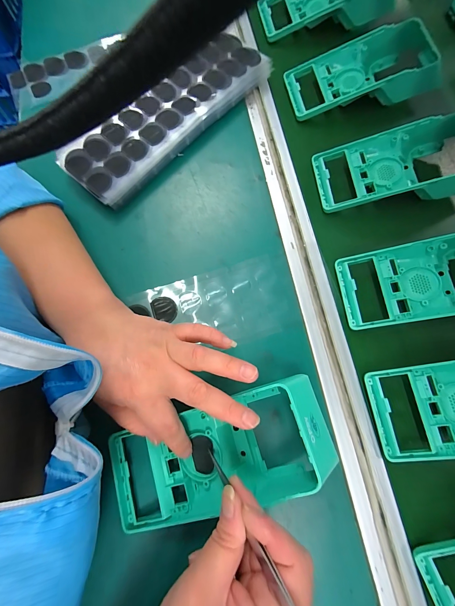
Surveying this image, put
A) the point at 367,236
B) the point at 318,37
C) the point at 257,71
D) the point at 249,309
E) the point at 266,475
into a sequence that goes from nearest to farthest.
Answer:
the point at 266,475 → the point at 249,309 → the point at 367,236 → the point at 257,71 → the point at 318,37

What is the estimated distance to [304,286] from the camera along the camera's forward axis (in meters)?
0.295

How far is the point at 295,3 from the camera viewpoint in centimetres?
40.5

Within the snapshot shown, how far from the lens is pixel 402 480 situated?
0.265 metres

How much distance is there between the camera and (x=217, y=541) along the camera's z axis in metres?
0.170

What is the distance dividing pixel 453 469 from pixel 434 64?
0.446 metres

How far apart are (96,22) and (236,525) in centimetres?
91.8

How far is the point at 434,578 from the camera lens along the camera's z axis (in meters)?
0.225

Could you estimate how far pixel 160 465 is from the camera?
23.5 centimetres

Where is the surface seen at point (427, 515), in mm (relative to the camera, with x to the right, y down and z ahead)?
(183, 195, 251)

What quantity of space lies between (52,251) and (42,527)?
20.9cm

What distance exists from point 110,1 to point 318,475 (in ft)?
2.877

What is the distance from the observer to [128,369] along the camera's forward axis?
0.206 metres

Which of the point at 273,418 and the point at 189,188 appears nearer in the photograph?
the point at 273,418

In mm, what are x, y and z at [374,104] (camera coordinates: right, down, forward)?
(200, -271, 374)

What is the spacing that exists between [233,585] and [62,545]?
99mm

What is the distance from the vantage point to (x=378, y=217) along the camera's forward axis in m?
0.324

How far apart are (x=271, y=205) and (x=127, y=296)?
19.4cm

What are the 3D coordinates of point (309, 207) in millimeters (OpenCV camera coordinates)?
(104, -122, 348)

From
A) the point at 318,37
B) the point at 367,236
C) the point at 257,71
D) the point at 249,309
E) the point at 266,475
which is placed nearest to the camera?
the point at 266,475

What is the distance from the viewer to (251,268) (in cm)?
30.3

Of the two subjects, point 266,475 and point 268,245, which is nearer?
point 266,475

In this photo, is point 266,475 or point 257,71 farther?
point 257,71
